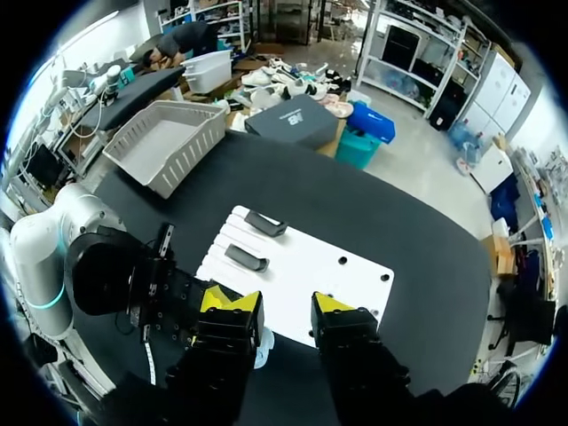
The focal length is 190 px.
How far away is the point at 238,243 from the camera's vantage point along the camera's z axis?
291 mm

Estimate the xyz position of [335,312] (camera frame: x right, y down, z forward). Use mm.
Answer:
(25, 49, 91)

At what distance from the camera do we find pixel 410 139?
1648 millimetres

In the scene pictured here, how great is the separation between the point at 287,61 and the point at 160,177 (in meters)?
3.442

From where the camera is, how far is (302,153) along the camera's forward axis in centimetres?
39.0

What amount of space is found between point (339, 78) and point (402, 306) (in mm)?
1189

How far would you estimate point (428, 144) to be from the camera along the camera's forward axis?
1660 mm

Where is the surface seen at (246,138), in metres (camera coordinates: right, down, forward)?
(-0.100, -0.201, 0.408)

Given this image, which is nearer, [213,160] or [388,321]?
[388,321]

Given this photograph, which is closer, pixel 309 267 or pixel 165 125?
pixel 309 267

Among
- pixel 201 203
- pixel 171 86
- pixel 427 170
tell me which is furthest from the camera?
pixel 427 170

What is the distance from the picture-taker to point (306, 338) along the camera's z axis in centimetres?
23.3

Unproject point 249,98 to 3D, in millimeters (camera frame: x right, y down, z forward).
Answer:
(-201, -659, 816)

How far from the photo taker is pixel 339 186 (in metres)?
0.353

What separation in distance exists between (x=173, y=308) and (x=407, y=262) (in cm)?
36.0

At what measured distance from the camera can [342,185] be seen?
354 mm

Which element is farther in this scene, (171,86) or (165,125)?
(171,86)

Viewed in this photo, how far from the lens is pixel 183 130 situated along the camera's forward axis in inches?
16.99

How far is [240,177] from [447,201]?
1918 millimetres

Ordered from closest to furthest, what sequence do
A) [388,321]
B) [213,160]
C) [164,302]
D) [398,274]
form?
[164,302]
[388,321]
[398,274]
[213,160]

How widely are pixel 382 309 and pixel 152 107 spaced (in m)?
0.789

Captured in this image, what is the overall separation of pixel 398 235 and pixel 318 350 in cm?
24.7

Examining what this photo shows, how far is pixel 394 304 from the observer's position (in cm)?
25.9
